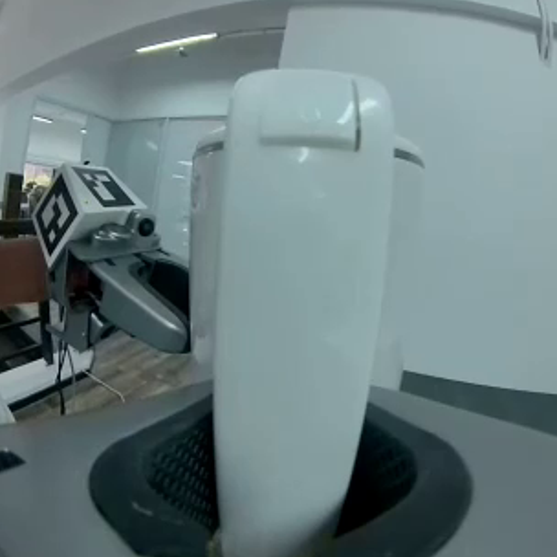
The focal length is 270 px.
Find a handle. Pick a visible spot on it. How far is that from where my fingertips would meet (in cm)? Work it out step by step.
Where the fingertips would meet: at (268, 371), depth ≈ 10.7 cm
Handle: at (288, 321), depth ≈ 6.2 cm
Forward = object depth − fingertip depth = 6.2 − 10.7 = -4.5 cm
Right of the fingertips ≈ 0.8 cm
Down from the fingertips ≈ -3.5 cm
Straight-line distance = √(forward² + right² + down²) = √((-4.5)² + 0.8² + (-3.5)²) = 5.8 cm
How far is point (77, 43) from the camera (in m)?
1.316
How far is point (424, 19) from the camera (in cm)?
80.5
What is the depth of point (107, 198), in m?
0.216
